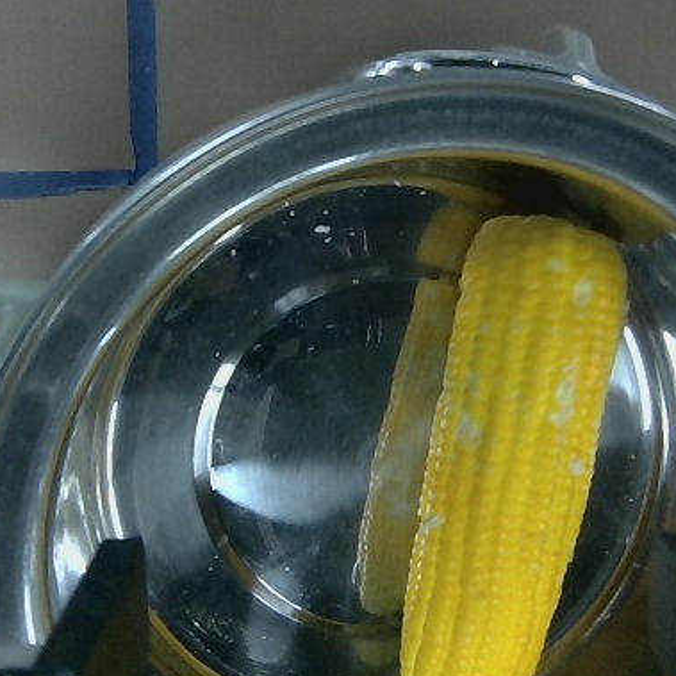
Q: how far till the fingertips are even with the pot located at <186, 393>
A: 0.122 meters.
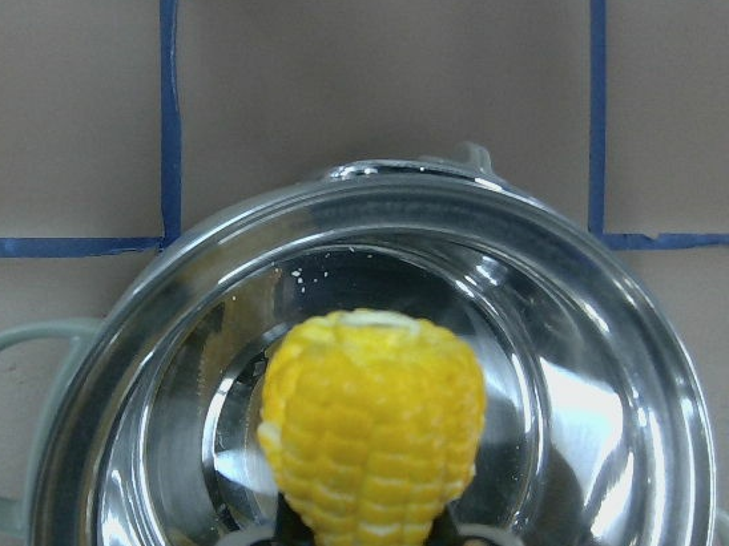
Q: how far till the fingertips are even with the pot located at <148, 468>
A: 0.087 meters.
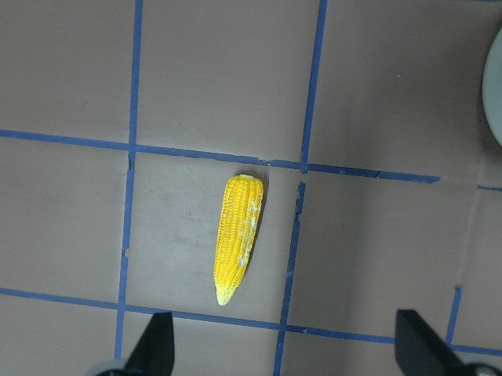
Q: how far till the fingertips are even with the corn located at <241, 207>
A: 0.306 meters.
